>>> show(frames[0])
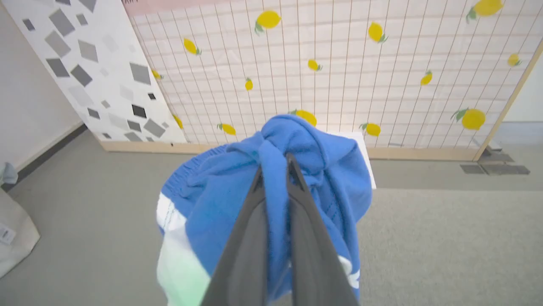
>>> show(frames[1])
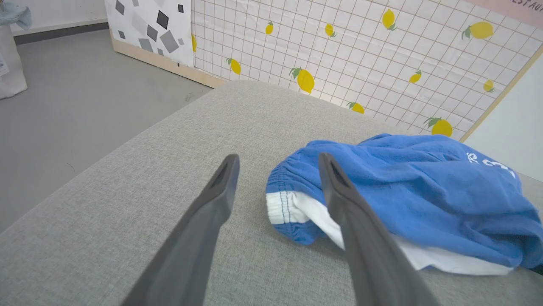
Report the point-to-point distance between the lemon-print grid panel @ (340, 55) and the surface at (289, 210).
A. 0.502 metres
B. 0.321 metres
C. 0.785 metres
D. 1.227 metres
C.
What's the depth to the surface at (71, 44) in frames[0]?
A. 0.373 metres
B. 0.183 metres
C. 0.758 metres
C.
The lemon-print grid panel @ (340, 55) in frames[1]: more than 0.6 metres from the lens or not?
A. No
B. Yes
B.
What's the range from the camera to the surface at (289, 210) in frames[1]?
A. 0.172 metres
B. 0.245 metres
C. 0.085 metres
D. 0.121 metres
A.
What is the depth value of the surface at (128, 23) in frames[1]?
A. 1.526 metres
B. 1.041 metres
B.
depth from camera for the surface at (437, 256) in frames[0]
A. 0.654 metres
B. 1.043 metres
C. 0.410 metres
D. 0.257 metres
D.
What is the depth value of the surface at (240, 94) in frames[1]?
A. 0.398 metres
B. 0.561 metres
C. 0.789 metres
A.
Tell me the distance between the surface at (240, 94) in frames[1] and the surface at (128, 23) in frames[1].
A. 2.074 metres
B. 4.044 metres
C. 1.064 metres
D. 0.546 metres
C.
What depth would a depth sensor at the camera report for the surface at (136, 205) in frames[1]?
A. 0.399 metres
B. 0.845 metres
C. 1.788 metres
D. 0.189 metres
D.
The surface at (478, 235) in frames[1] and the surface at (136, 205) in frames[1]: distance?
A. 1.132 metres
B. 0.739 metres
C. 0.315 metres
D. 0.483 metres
C.
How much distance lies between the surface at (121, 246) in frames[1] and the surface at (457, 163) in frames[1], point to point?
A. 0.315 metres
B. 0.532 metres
A.
